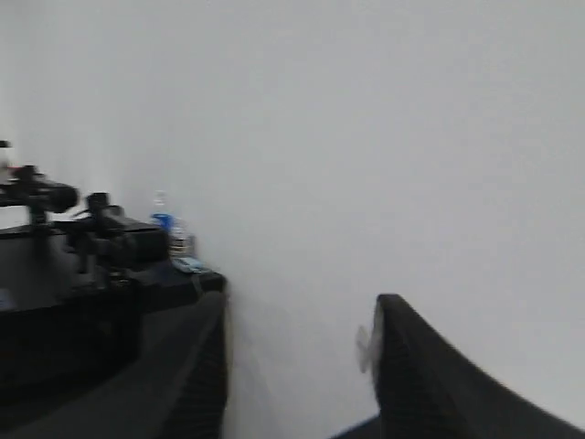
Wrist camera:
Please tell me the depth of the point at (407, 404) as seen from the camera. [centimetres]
It's about 10.7 cm away.
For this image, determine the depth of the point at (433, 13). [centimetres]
36.1 cm.
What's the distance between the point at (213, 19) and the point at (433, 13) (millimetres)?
~301 mm
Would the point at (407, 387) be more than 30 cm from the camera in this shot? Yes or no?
No.
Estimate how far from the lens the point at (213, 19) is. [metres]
Its depth is about 0.563 m.
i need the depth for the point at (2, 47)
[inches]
The point at (2, 47) sits about 46.7 in away.
